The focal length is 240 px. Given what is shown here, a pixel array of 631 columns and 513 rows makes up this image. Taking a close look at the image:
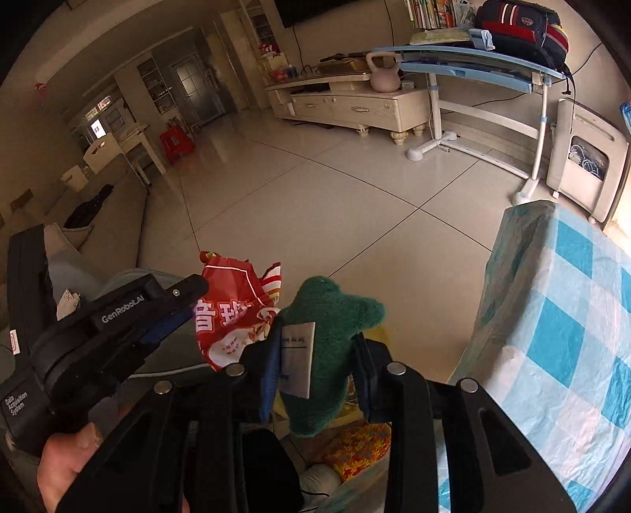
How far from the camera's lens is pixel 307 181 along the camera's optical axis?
45.86 inches

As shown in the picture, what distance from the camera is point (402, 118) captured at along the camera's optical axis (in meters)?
1.05

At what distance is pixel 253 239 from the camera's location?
0.97 metres

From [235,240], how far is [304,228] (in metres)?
0.32

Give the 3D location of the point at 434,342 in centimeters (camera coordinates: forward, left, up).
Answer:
(52.6, -29.3, -19.2)

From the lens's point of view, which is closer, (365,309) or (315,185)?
(365,309)

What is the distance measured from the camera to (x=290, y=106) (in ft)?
5.94

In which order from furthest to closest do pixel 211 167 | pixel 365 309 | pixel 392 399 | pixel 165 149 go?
1. pixel 165 149
2. pixel 211 167
3. pixel 365 309
4. pixel 392 399

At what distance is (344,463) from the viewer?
33.6 centimetres

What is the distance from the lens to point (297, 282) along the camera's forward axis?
2.517 feet

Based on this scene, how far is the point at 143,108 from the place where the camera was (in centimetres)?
283.9

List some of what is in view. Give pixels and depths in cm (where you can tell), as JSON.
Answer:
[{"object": "white paper slip", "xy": [298, 359], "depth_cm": 10.2}, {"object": "blue checked cloth", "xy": [560, 336]}]

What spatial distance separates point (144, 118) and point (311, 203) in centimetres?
423.6

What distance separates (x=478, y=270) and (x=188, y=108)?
5.11m

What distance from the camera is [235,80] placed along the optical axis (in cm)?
318.4

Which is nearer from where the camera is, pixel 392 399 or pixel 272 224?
pixel 392 399

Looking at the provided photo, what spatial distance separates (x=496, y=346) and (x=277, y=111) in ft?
8.40

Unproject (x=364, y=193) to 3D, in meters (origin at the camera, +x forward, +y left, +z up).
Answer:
(0.978, -0.207, 0.300)
